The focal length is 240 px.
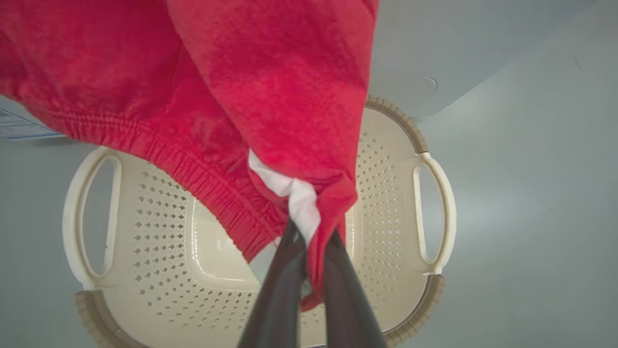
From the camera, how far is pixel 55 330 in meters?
0.227

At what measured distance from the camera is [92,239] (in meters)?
0.234

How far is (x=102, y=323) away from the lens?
15.2 centimetres

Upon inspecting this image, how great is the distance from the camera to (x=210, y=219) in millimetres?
275

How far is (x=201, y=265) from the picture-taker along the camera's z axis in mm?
262

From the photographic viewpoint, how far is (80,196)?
0.152m

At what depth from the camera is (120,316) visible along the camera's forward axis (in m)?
0.166

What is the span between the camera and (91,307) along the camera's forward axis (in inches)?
5.92

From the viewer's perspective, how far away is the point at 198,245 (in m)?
0.265
